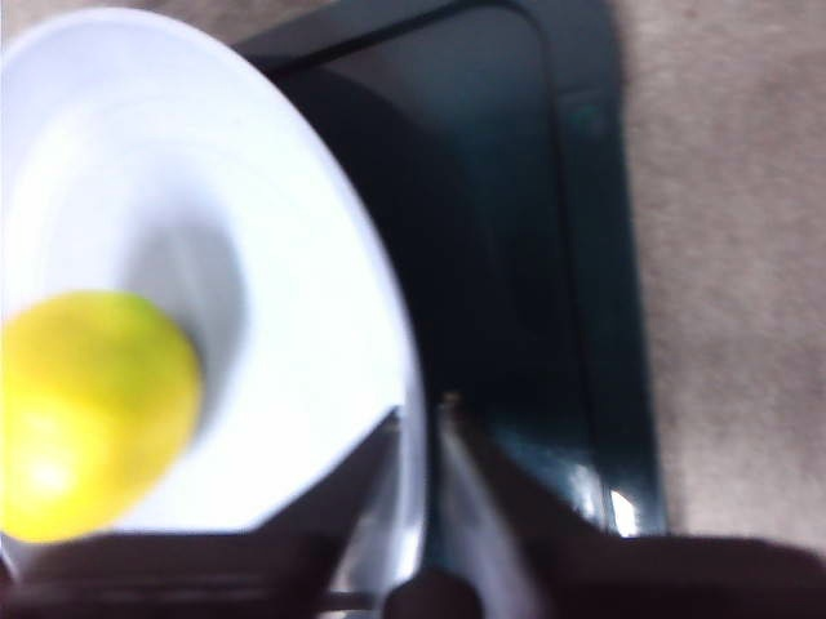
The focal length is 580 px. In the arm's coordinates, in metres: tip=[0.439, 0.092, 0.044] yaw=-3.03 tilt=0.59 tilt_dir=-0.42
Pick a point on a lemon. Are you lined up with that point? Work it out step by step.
Lemon: pixel (90, 413)
Spot straight below the gripper: (427, 447)
Error right in the picture ~ -0.087 m
Error up in the picture ~ 0.000 m
Picture right, in the arm's axes = (cos(yaw), sin(yaw)) = (cos(-3.03), sin(-3.03)) = (-0.994, -0.111)
Picture up, in the arm's axes = (-sin(yaw), cos(yaw)) = (0.111, -0.994)
Move = error right * picture right + error up * picture up = -0.087 * (-0.994, -0.111) + 0.000 * (0.111, -0.994) = (0.086, 0.010) m
Target = tip + move = (0.439, 0.092) + (0.086, 0.010) = (0.525, 0.102) m
Length of the move = sqrt(0.086**2 + 0.010**2) = 0.087 m
Lined up (within 0.02 m)? 0.087 >= 0.02, so no
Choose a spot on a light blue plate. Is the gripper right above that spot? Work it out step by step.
Light blue plate: pixel (311, 258)
Spot straight below the gripper: (427, 447)
Error right in the picture ~ -0.043 m
Error up in the picture ~ 0.040 m
Picture right, in the arm's axes = (cos(yaw), sin(yaw)) = (cos(-3.03), sin(-3.03)) = (-0.994, -0.111)
Picture up, in the arm's axes = (-sin(yaw), cos(yaw)) = (0.111, -0.994)
Move = error right * picture right + error up * picture up = -0.043 * (-0.994, -0.111) + 0.040 * (0.111, -0.994) = (0.047, -0.035) m
Target = tip + move = (0.439, 0.092) + (0.047, -0.035) = (0.486, 0.057) m
Length of the move = sqrt(0.047**2 + (-0.035)**2) = 0.059 m
Lined up (within 0.02 m)? 0.059 >= 0.02, so no
